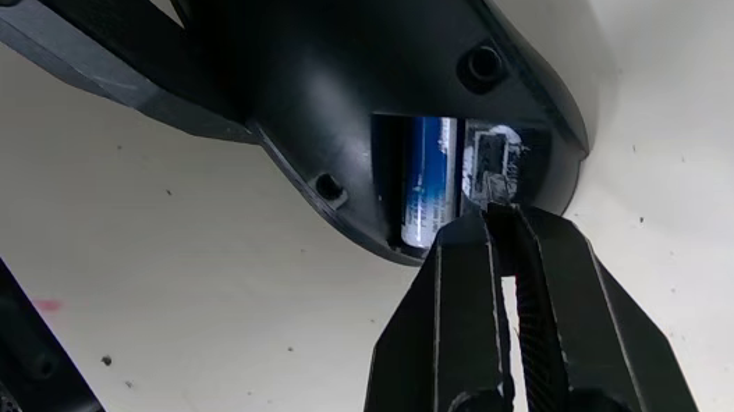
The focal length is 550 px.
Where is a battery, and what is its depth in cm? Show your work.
Location: (432, 187)
Opposite edges: (407, 181), (456, 185)
Span in the image = √((456 - 407)² + (185 - 181)²) = 49 px
Actual span ≈ 1.1 cm
Distance = focal length · actual span / span in the image = 550 · 1.1 / 49 = 12.3 cm
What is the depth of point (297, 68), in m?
0.115
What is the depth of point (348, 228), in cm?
12.6
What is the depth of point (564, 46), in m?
0.131
